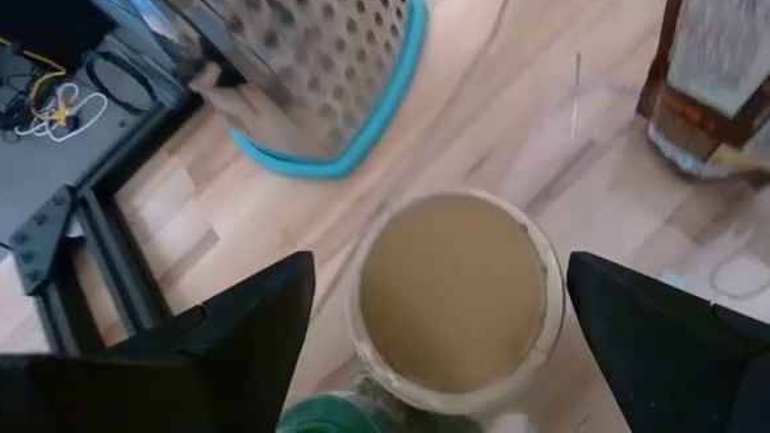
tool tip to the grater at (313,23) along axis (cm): 13
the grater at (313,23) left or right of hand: left
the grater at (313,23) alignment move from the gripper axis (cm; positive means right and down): [-6, -7]
